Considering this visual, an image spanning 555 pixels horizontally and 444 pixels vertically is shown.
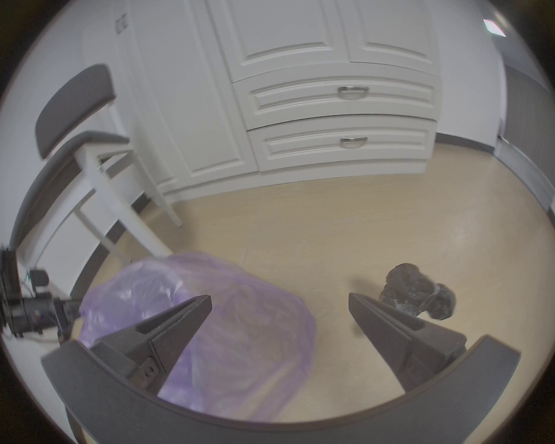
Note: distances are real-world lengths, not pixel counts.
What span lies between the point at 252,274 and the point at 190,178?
1.972 feet

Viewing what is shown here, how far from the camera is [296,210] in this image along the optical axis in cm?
52.7

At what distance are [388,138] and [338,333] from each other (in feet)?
2.189

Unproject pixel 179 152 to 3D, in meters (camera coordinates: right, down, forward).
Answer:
(-0.460, -0.324, 0.578)

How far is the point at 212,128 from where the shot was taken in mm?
504

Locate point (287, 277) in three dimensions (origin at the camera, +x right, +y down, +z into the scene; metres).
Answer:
(0.024, 0.135, 0.354)

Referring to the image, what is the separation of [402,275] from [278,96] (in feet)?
1.890

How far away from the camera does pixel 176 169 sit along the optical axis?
0.643 metres

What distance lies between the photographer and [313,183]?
635 mm

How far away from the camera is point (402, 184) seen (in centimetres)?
50.6

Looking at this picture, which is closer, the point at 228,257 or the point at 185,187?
the point at 228,257

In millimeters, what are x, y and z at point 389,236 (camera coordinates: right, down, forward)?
(315, 41, 363)

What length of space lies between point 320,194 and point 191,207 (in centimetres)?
64.0

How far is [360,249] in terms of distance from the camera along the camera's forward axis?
361 millimetres

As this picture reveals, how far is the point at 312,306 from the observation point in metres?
0.291

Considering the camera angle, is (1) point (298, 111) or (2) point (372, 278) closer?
(2) point (372, 278)

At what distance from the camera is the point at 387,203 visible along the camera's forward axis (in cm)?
45.4

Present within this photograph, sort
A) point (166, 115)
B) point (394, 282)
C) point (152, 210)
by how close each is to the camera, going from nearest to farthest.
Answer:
point (394, 282) < point (166, 115) < point (152, 210)

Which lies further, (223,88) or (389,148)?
(389,148)

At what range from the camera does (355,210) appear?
18.28 inches

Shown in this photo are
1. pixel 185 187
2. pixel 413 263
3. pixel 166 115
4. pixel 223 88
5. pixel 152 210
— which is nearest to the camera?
pixel 413 263

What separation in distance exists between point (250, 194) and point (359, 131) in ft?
1.715

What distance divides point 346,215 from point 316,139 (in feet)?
0.998
